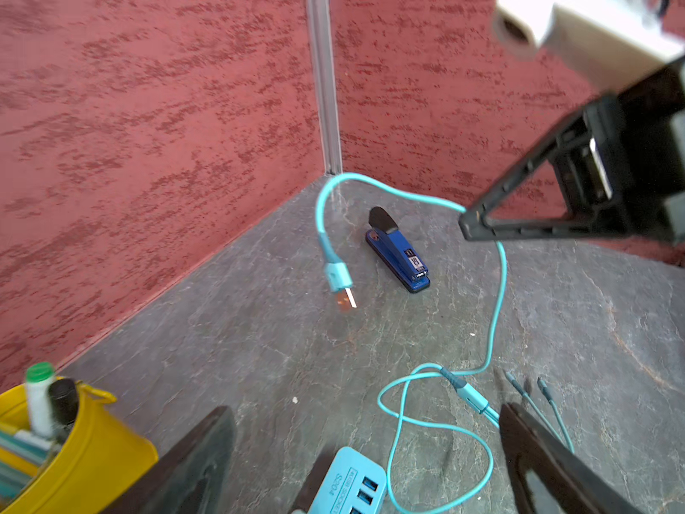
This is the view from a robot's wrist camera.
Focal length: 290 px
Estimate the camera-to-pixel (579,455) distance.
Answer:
~10.4 inches
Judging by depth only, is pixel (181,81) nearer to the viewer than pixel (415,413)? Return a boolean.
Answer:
False
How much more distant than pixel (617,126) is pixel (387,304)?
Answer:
~11.6 inches
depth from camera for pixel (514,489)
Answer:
~3.3 inches
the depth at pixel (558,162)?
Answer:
~5.8 inches
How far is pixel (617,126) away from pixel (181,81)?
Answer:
~19.5 inches
